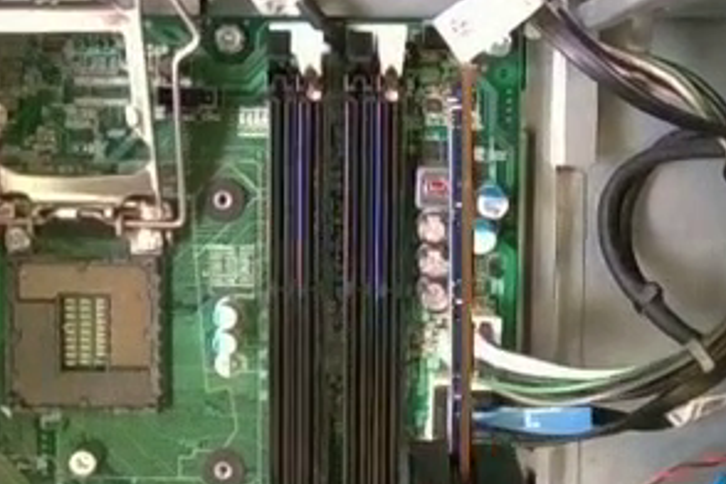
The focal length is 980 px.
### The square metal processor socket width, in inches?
about 1.6in

